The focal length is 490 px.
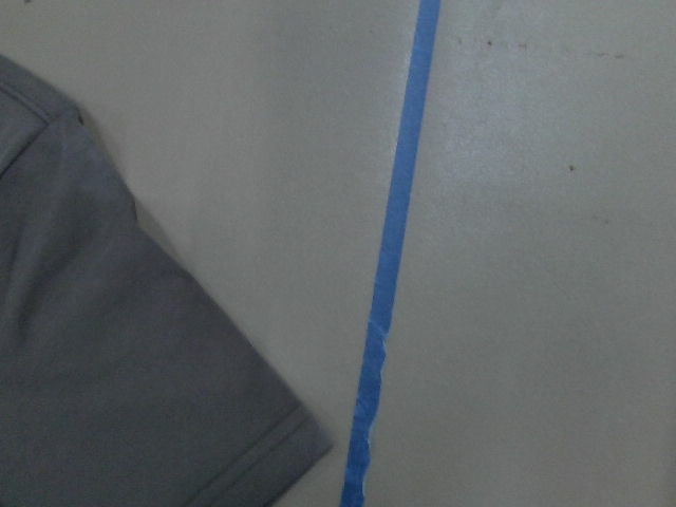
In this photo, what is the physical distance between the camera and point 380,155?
234mm

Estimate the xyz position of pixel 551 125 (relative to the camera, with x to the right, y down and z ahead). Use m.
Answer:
(0.100, -0.060, 0.230)

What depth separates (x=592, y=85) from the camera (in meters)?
0.231

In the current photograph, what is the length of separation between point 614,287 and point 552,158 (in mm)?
64

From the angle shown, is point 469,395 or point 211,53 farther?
point 211,53

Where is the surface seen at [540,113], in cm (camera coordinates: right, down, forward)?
(9.5, -6.6, 23.1)

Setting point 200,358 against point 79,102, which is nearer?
point 200,358

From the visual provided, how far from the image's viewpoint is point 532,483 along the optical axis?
0.671ft

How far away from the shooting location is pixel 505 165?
0.749ft

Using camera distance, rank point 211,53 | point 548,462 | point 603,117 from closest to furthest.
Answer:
point 548,462
point 603,117
point 211,53

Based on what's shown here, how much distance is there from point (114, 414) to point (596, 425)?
0.212m

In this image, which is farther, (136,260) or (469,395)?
(136,260)

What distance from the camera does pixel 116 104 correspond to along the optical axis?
25.0cm

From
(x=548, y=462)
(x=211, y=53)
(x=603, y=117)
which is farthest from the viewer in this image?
(x=211, y=53)

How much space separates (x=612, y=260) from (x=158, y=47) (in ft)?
0.804

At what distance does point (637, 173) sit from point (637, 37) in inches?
2.71

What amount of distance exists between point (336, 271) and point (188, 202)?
0.080 meters

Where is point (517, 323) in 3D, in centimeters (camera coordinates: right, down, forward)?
(7.8, 3.2, 21.6)

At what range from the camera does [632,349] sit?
21.0 cm

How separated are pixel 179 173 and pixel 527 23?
0.187m

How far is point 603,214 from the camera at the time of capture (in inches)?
8.70

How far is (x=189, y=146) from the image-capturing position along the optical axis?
0.243m

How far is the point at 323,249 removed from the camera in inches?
9.00
